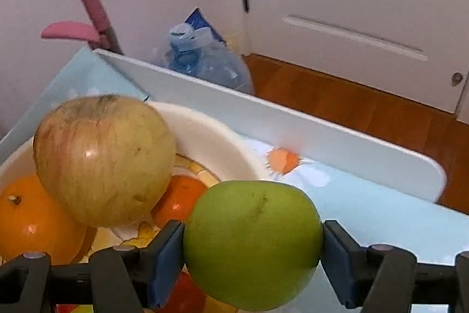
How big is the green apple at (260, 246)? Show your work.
True size ≈ 4.4 cm
Opposite edges: (184, 246), (321, 246)
Size in the image = 321 - 184 = 137 px
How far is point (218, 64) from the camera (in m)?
0.893
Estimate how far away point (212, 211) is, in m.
0.124
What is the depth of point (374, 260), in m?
0.098
